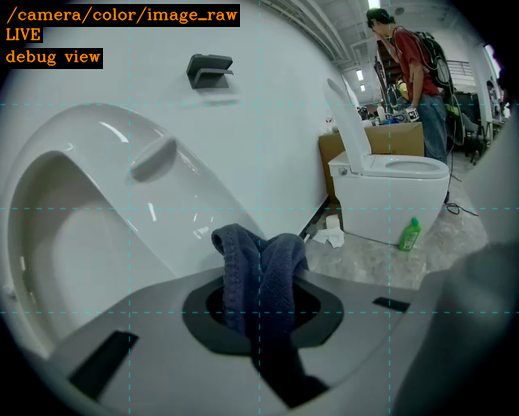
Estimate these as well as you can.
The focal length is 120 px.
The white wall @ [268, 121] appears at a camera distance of 0.559 metres.
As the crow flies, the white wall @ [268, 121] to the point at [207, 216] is 0.544 metres.
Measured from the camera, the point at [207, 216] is 0.413 metres away.
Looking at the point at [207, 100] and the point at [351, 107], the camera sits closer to the point at [207, 100].
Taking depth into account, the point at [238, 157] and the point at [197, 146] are 0.163 metres apart.
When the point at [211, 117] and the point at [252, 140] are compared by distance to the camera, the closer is the point at [211, 117].
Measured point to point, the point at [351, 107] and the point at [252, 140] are 0.731 metres apart.
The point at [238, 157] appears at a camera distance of 0.474 metres.
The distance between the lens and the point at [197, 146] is 0.369 metres.
